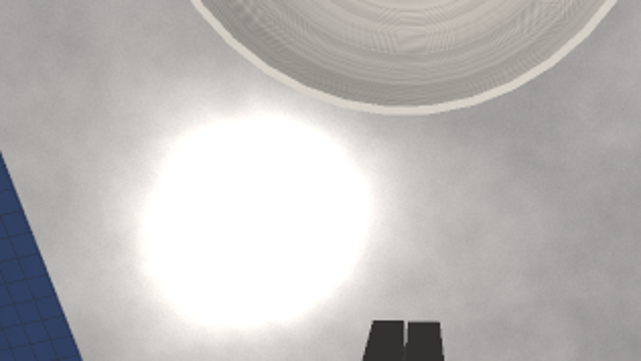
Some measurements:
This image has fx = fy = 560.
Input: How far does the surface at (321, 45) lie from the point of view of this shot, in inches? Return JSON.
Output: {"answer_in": 8.9}
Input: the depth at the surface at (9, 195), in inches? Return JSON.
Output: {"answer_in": 50.5}
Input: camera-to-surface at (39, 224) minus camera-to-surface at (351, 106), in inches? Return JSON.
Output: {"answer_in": 3.4}
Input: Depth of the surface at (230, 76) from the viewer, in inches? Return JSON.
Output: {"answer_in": 10.2}
